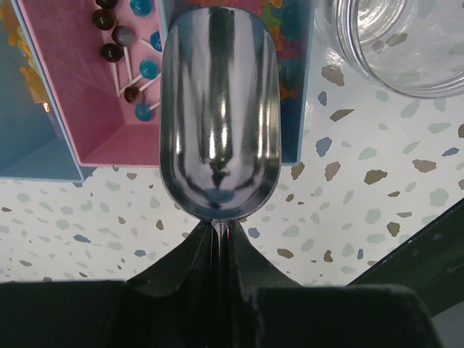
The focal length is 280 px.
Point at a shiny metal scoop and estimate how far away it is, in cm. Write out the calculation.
Location: (220, 141)
Opposite edges: (161, 113), (279, 113)
Span in the image = 279 - 161 = 118 px
Real span: about 5.4 cm
Distance from the camera = focal length * real span / span in the image = 280 * 5.4 / 118 = 12.8 cm
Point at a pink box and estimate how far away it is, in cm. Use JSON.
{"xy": [106, 133], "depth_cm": 22.1}
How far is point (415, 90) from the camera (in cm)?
10.4
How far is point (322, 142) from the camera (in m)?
0.241
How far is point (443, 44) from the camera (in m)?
0.193
